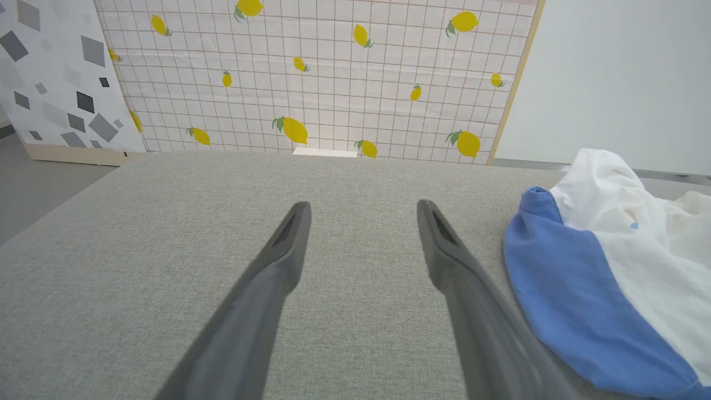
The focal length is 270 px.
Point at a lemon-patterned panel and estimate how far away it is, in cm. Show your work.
Pixel: (334, 71)
Edge pixels: (120, 82), (517, 82)
Span in the image = 517 - 120 = 397 px
True span ≈ 125.0 cm
Depth = focal length * true span / span in the image = 270 * 125.0 / 397 = 85.0 cm
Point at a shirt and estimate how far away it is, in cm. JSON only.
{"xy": [610, 266], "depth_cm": 18.3}
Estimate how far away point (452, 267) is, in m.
0.076
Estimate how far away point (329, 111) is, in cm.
87.6
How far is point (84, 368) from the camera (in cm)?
15.7
